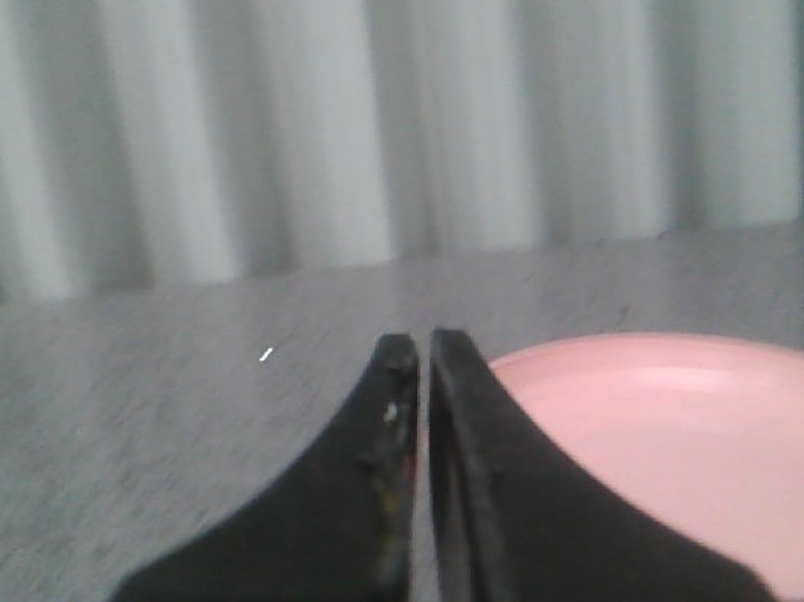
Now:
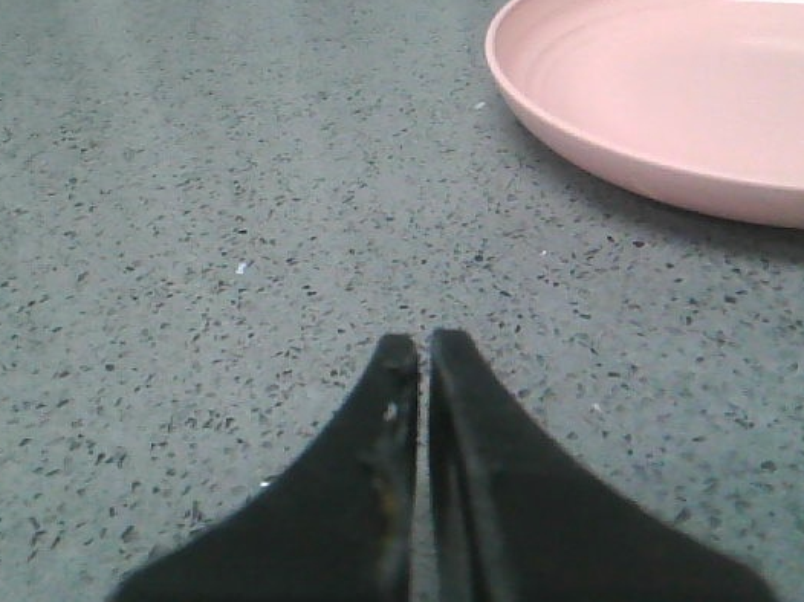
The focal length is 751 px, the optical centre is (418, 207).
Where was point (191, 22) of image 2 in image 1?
[159, 404]
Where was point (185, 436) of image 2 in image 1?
out of view
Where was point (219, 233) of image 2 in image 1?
out of view
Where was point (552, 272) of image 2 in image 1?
out of view
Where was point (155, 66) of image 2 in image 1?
[123, 454]
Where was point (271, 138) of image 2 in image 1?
hidden
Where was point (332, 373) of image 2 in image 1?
out of view
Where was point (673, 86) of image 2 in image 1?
hidden
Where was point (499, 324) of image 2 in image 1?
out of view
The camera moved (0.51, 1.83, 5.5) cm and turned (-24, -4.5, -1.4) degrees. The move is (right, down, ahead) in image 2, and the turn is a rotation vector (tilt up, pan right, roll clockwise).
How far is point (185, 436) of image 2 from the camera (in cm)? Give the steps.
In image 1: out of view, so can't triangulate
Depth by eye ≈ 17.2 cm
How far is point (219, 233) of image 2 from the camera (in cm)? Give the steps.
In image 1: out of view, so can't triangulate
Depth by eye ≈ 23.6 cm
